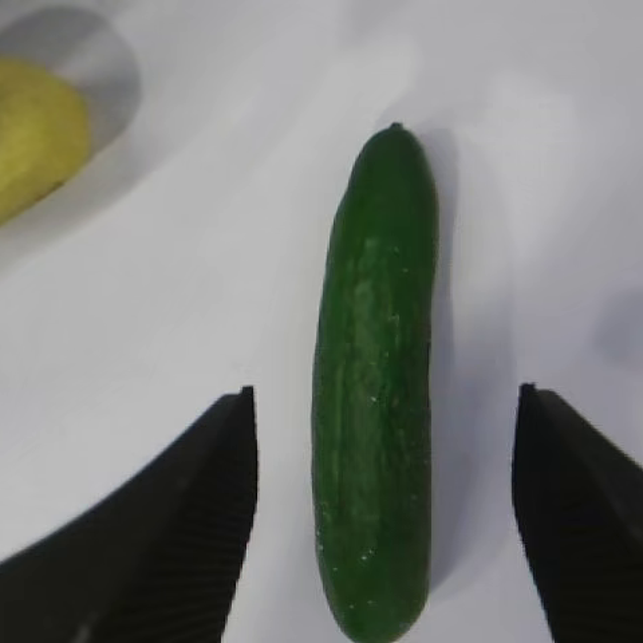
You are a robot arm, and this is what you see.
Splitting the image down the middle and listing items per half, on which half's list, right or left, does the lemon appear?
Left.
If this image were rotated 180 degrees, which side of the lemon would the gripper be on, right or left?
Left.
